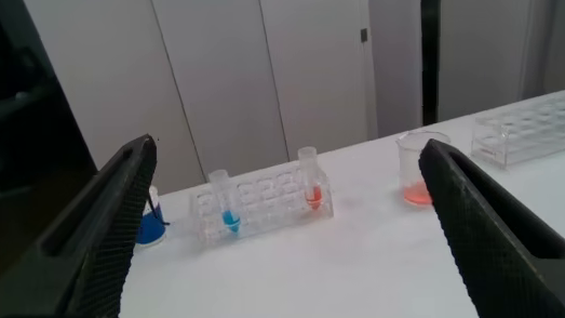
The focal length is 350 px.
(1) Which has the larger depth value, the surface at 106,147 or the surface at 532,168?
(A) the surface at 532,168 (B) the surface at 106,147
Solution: B
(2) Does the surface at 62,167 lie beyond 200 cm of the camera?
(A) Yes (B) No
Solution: A
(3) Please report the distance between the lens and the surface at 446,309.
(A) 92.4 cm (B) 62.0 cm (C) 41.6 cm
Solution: C
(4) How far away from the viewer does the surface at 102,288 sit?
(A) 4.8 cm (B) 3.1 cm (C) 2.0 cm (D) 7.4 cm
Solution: D
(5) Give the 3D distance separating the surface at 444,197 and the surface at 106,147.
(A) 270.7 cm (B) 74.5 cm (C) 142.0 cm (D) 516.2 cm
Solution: C
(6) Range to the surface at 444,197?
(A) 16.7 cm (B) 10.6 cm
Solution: B
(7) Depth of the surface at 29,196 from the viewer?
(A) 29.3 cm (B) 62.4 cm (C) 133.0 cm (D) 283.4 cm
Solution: D
